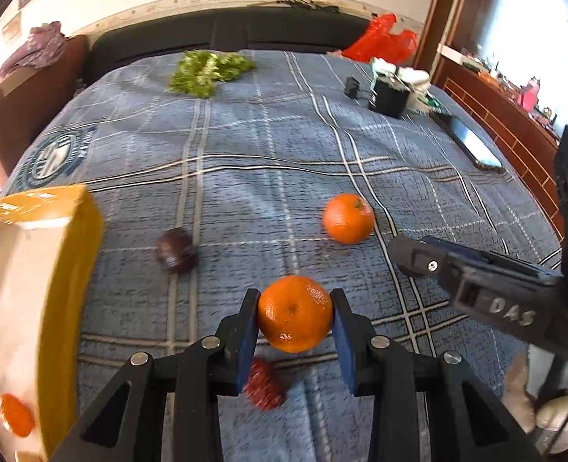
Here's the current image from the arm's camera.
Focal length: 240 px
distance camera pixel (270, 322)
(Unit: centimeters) 10.0 cm
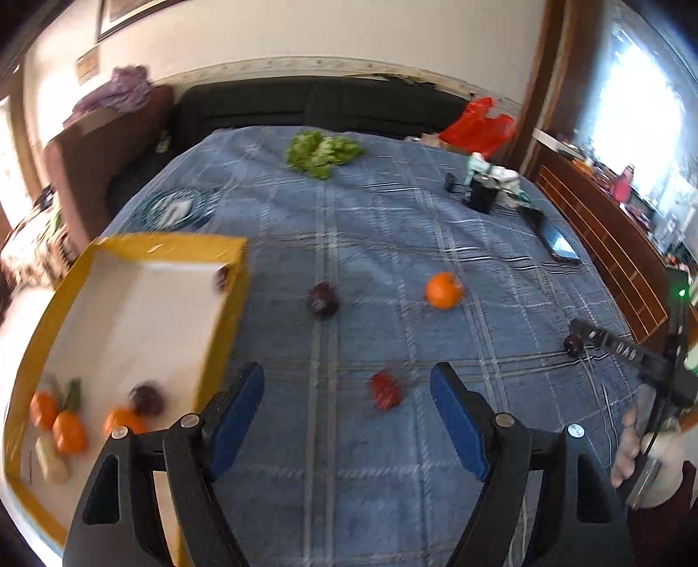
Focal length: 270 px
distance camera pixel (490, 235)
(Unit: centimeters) 34.3 cm
